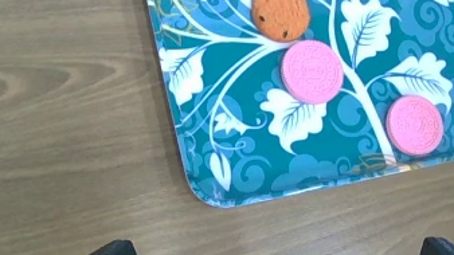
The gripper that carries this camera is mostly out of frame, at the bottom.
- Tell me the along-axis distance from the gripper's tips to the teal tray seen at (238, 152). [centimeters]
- Something like 15.3 centimeters.
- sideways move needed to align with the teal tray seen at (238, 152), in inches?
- For the teal tray seen at (238, 152): 1.0 inches left.
